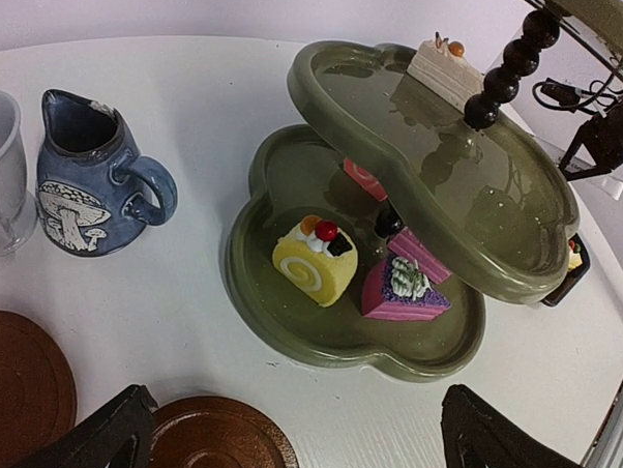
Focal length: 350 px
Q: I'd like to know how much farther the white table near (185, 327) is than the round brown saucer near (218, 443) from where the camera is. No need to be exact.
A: By about 4 cm.
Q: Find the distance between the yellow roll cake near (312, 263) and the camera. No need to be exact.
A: Its depth is about 24 cm.
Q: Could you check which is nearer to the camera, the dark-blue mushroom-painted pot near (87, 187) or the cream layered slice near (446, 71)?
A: The dark-blue mushroom-painted pot is nearer the lens.
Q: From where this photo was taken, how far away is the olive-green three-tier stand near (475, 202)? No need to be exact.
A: It's about 19 cm away.
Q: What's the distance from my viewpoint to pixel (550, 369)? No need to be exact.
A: 33 cm or so.
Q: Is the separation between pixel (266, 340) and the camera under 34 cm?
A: Yes
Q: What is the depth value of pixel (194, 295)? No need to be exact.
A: About 24 cm from the camera.
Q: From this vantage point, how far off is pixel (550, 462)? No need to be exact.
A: Depth: 5 cm.
